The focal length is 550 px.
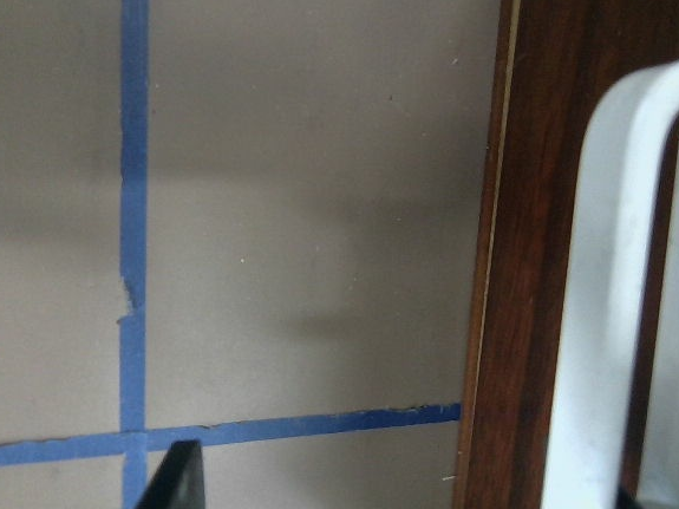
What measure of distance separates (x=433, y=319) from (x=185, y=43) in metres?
0.168

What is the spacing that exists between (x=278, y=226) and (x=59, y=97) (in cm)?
9.7

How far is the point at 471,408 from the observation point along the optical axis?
0.275m

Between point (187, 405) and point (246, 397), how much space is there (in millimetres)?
26

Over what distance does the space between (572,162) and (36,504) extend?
0.838 ft

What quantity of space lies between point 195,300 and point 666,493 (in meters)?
0.179

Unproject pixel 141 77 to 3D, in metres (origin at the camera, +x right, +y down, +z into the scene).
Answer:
(-0.077, -0.069, 0.209)

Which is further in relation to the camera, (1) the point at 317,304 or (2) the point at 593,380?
(1) the point at 317,304

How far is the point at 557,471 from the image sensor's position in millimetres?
136

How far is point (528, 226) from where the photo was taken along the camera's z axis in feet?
0.779

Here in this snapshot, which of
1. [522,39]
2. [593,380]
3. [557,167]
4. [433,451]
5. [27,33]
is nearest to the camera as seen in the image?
[593,380]

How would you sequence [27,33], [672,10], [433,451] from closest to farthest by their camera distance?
[672,10], [27,33], [433,451]

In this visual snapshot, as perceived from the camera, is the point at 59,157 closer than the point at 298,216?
Yes

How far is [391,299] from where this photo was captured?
0.858ft

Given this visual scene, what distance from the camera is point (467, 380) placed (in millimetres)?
278

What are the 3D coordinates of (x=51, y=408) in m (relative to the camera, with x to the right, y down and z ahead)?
(-0.115, 0.061, 0.218)

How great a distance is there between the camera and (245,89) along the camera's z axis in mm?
223

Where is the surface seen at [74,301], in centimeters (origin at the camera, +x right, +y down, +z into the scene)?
(-10.4, 1.9, 21.4)

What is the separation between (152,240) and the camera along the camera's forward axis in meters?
0.220

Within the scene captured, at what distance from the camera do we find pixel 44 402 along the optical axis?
217mm

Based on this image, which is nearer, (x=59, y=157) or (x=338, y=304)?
(x=59, y=157)

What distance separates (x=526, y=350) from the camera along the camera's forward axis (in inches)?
9.41
